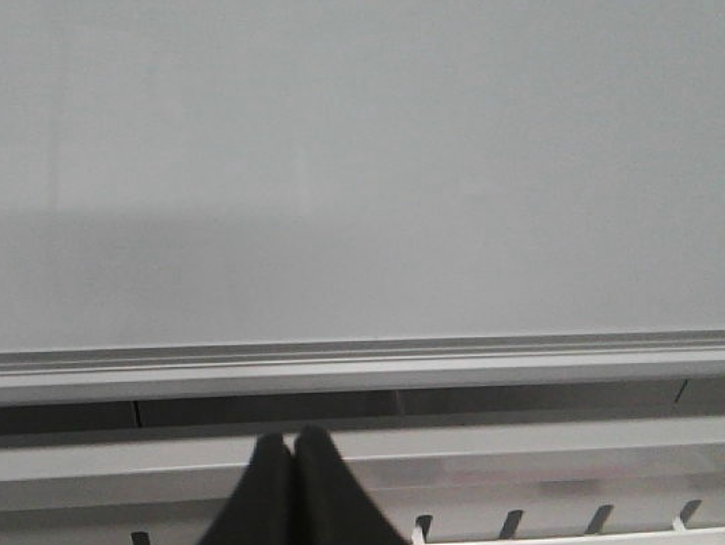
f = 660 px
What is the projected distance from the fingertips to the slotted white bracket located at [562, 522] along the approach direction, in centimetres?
15.5 cm.
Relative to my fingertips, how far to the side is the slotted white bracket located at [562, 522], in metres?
Right by 0.125 m.
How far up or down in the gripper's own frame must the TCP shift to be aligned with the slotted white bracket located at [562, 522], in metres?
Down by 0.135 m.
